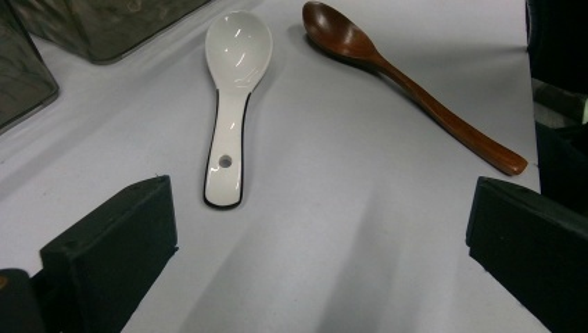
Can you see whether the white spoon at (230, 104) or pixel (24, 258) is farther from the camera?
Answer:
It's the white spoon at (230, 104).
From this vantage point, how far off is pixel (534, 140)?
Answer:
It's about 19.5 centimetres away.
What's the camera's distance to the table at (333, 229)?
Answer:
The depth is 13.8 centimetres.
Tell me the distance from the viewpoint to pixel (451, 258).
Answer:
Pixel (451, 258) sits about 13.7 centimetres away.
From this vantage point, how far off is pixel (111, 115)?
Answer:
The depth is 15.9 centimetres.
